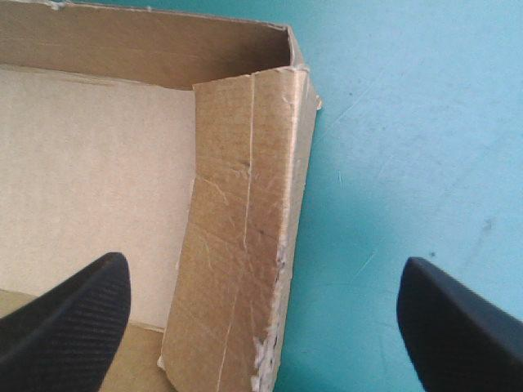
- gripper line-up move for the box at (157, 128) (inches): left: 3.1, up: 0.0
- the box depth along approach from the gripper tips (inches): 7.4
